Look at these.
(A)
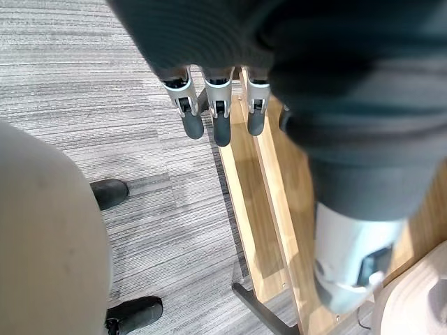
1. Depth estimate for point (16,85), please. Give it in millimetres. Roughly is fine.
433 millimetres
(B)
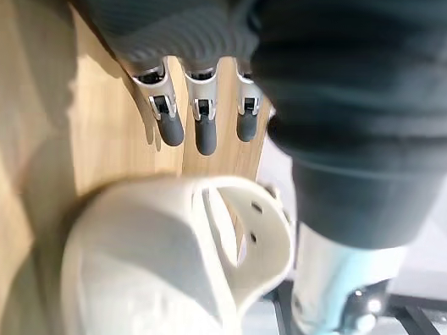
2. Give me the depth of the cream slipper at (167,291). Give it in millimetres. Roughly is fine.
95 millimetres
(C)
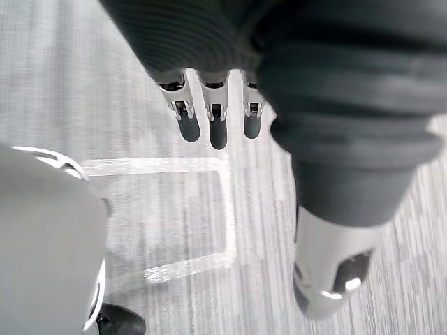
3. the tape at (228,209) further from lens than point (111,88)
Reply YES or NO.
YES
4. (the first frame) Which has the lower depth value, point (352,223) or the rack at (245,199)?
point (352,223)
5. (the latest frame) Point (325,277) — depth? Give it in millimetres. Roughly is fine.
75 millimetres
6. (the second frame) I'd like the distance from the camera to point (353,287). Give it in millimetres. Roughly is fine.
62 millimetres
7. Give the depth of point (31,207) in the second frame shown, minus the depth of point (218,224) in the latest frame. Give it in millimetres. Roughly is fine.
-507 millimetres
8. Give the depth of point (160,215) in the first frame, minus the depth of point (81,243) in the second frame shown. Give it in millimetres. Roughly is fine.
435 millimetres
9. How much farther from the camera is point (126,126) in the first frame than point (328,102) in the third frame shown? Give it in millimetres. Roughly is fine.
467 millimetres
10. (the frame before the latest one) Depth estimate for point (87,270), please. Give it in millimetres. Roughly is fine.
90 millimetres
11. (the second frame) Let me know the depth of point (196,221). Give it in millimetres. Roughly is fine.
111 millimetres
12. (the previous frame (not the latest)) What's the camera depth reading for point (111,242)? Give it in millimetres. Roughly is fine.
99 millimetres
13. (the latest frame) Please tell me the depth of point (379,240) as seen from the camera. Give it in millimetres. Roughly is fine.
850 millimetres
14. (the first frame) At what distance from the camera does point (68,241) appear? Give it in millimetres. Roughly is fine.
130 millimetres
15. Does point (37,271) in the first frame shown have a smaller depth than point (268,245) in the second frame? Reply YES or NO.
YES
